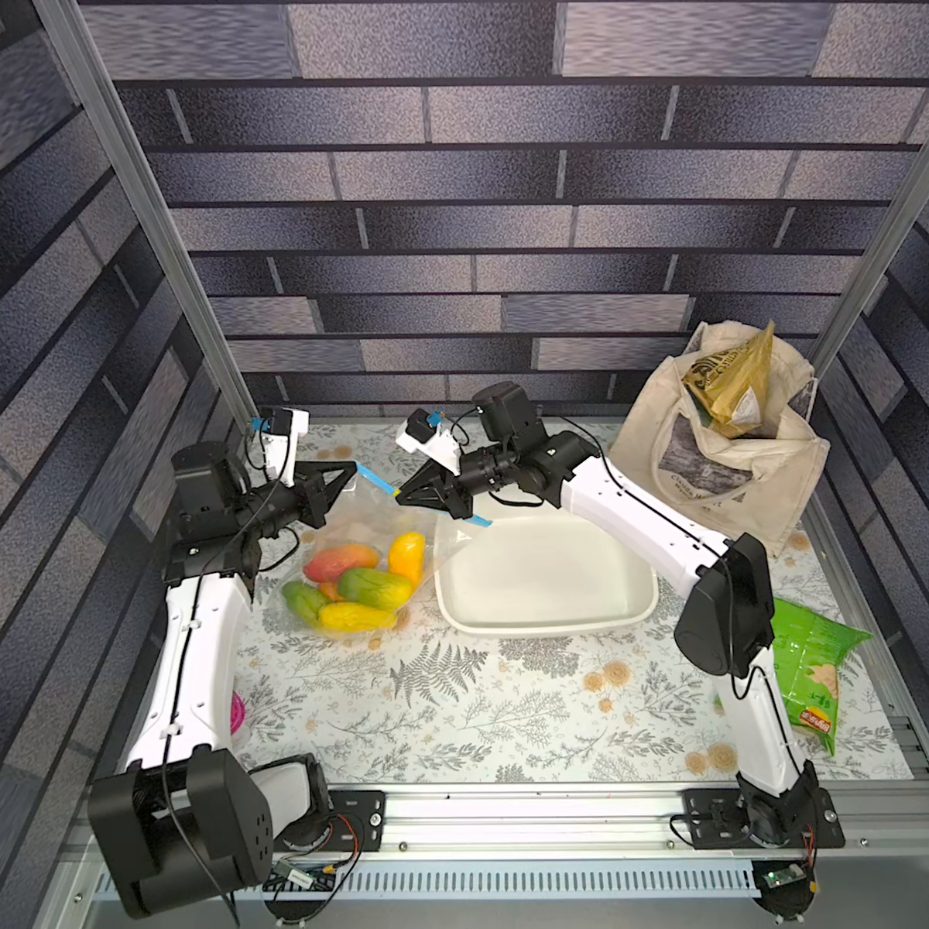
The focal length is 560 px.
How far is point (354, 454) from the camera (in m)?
1.181
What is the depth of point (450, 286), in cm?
103.1
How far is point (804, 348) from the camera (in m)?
1.136
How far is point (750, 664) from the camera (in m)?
0.577
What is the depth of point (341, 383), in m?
1.205
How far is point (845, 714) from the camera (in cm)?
84.6
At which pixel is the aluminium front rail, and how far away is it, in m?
(556, 824), 0.774 m
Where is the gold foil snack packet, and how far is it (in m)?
(725, 385), 0.948 m
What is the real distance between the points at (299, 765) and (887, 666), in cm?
93.5
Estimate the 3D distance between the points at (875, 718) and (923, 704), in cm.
10.9
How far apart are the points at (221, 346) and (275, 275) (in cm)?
20.6
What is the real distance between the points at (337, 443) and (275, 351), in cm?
22.1
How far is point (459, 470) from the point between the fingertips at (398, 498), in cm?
10.8
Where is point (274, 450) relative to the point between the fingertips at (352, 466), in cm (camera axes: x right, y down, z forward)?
-7.1, -1.9, -9.2
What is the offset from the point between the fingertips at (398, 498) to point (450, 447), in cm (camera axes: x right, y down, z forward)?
7.7, -6.9, -6.3
